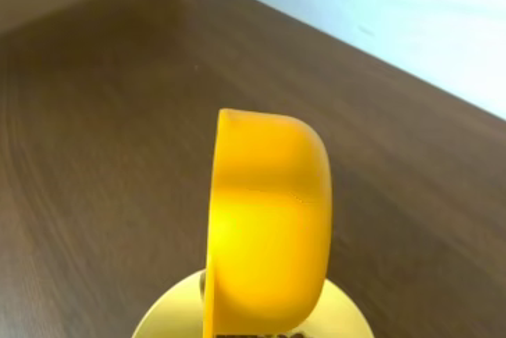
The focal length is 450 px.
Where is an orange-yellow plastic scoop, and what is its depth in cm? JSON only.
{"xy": [270, 187], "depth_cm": 9.9}
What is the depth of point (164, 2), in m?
0.766
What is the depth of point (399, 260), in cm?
33.2
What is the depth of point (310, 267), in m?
0.099
